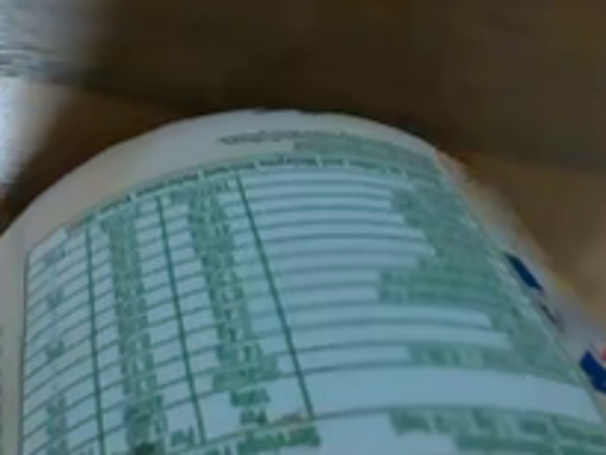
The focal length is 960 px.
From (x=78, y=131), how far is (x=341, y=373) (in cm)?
4.4

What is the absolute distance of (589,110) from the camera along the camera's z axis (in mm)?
107

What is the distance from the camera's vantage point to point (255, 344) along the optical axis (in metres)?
0.07

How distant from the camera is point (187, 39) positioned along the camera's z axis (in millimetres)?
92

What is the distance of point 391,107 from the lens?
101 mm

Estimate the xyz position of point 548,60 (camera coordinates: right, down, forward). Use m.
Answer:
(0.024, -0.016, 0.102)

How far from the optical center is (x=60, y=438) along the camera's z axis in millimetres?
64

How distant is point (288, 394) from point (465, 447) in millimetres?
11

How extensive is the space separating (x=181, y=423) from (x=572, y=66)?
0.201ft

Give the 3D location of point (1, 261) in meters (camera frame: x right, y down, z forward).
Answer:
(-0.029, 0.003, 0.088)

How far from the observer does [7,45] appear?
89mm

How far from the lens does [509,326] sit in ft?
0.24

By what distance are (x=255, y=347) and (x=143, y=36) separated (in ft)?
0.13

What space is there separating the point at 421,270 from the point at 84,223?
0.03 meters

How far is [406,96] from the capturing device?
0.331ft

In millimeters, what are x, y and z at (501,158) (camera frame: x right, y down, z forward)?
(20, -7, 107)

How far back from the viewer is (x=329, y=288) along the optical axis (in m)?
0.07

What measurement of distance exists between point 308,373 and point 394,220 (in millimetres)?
20
